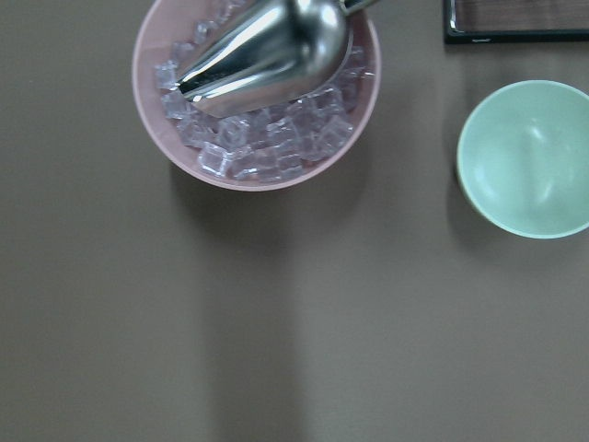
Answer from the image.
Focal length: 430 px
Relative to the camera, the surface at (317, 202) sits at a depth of 42 cm.
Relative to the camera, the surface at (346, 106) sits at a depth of 36 cm.
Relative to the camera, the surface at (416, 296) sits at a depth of 41 cm.
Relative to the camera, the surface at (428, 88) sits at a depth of 42 cm.
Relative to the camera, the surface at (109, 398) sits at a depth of 42 cm.
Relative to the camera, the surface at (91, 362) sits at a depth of 43 cm.
